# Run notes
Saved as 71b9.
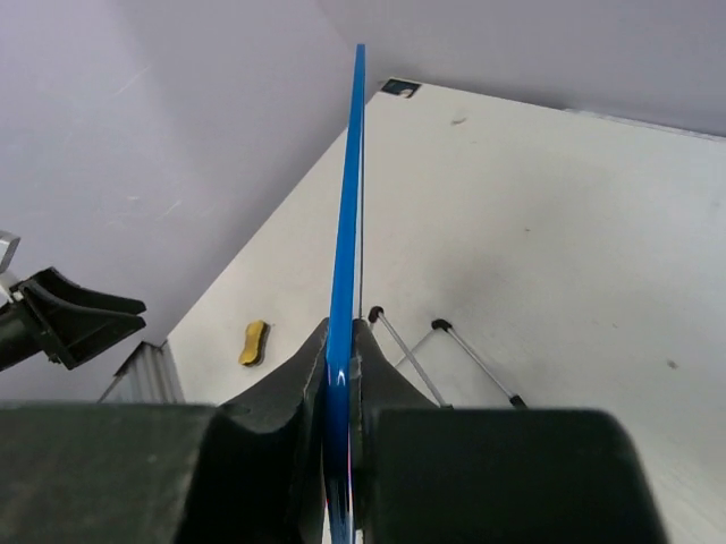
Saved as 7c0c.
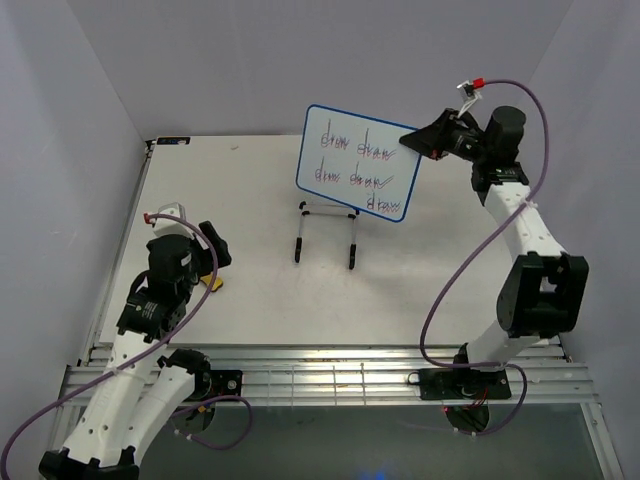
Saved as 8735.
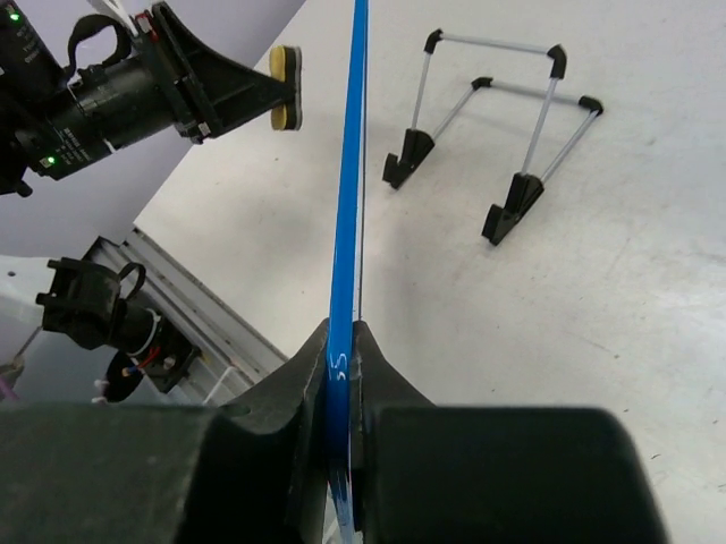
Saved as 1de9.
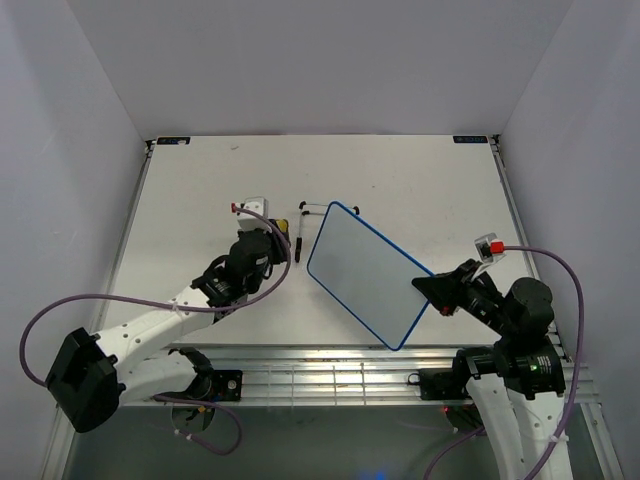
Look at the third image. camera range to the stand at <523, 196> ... 16 inches
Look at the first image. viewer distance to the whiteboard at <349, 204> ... 6 inches
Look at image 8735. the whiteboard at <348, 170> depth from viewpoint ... 6 inches
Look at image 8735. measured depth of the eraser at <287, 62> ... 15 inches
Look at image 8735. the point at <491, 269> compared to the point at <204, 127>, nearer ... the point at <204, 127>
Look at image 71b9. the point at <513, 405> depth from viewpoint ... 17 inches
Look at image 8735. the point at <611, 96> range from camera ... 17 inches
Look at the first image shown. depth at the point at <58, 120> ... 27 inches
